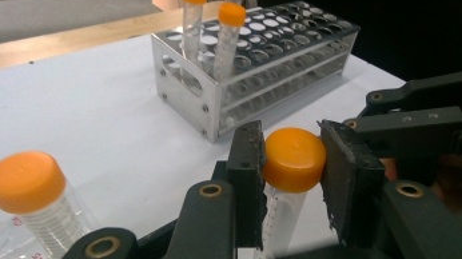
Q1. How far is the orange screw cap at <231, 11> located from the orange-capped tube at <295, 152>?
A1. ~0.163m

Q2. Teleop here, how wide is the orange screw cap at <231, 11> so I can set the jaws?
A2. ~0.019m

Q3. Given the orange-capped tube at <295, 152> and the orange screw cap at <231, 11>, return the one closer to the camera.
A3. The orange-capped tube

